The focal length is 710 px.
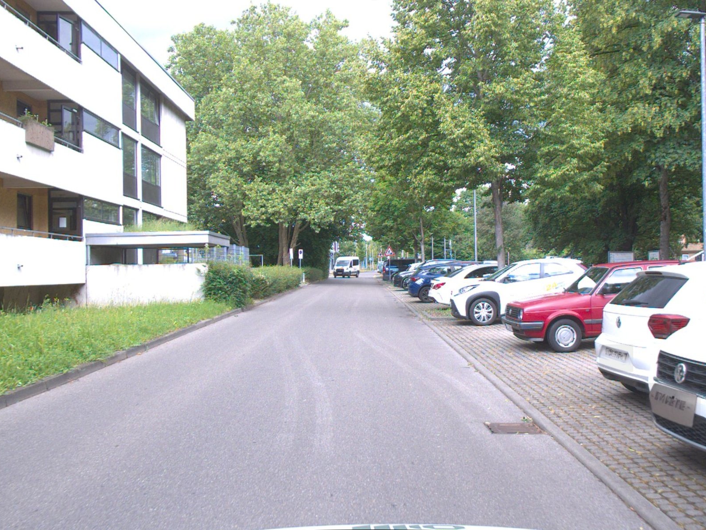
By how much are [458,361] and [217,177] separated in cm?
4349

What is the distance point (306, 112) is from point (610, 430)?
4762 cm

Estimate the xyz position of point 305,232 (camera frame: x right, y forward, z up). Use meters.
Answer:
(-4.34, 65.82, 2.84)

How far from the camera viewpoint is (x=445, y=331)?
1624 cm

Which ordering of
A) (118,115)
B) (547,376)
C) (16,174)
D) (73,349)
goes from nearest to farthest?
(547,376) < (73,349) < (16,174) < (118,115)

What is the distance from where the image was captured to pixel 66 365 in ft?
32.0

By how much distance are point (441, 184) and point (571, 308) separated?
10421 millimetres

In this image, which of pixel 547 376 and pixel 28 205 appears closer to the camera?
pixel 547 376

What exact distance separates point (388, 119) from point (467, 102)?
7.54 ft

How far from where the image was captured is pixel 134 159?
30.3 meters

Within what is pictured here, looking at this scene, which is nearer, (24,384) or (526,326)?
(24,384)

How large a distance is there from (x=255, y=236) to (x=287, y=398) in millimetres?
58007

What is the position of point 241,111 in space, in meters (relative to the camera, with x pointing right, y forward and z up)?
(-8.71, 55.85, 11.44)

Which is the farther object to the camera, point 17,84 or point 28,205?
point 28,205

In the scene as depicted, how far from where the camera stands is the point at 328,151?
58257 mm

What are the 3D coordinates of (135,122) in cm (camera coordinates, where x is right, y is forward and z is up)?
(-913, 3017, 572)

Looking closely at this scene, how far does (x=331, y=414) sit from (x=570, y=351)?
582 centimetres

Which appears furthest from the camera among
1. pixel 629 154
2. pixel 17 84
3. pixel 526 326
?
pixel 629 154

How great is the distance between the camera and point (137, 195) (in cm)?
3014

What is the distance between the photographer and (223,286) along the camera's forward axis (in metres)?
23.0

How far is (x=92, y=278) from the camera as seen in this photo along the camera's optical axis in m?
23.3

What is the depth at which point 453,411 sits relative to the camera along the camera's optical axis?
767 centimetres

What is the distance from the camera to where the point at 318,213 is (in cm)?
5320
